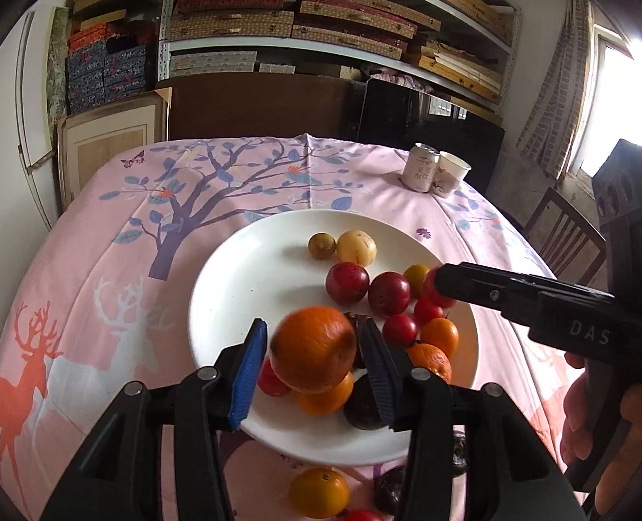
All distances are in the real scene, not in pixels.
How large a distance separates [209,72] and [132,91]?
1.321ft

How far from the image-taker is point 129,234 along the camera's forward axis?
256 mm

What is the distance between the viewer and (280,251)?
0.263 m

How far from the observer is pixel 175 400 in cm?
6.4

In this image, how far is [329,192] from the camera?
0.407 metres

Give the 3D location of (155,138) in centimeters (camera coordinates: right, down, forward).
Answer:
(-70.5, -52.9, 83.9)

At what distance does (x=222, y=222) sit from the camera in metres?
0.303

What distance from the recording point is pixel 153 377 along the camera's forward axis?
0.155m

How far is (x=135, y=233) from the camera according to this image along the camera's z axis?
0.855 ft

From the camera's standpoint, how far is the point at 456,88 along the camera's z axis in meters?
1.029

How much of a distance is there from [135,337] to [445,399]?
0.754ft

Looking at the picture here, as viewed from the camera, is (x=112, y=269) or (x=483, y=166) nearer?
(x=112, y=269)

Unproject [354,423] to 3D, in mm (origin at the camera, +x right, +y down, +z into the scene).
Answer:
(23, 110, 146)

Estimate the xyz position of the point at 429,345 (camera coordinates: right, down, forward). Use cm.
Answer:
(8.2, 6.3, 17.2)

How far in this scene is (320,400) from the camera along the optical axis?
0.469ft

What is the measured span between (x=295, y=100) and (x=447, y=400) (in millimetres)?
1189

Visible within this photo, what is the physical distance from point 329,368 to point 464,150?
151.3 centimetres

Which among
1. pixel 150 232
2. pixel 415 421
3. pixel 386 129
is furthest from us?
pixel 386 129

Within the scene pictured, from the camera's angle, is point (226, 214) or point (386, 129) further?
point (386, 129)

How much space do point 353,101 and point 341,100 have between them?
56 mm

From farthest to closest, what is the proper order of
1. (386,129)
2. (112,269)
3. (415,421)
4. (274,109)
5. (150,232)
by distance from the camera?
(386,129) > (274,109) > (150,232) > (112,269) > (415,421)

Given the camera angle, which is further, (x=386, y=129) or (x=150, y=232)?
(x=386, y=129)

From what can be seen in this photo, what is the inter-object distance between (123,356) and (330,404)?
17.4cm
